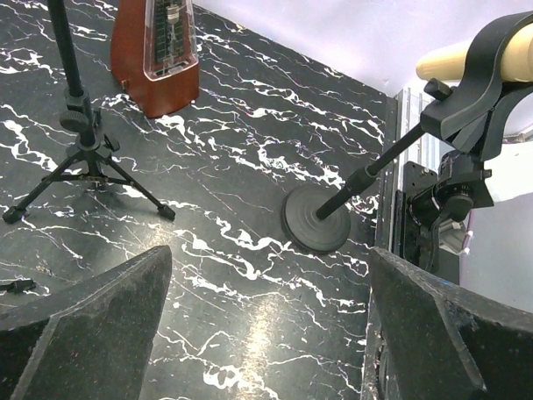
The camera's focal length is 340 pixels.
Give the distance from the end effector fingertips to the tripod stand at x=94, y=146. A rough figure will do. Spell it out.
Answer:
Twenty-nine centimetres
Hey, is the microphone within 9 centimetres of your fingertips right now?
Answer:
No
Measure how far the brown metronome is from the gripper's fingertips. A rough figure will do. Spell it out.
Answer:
Thirty-eight centimetres
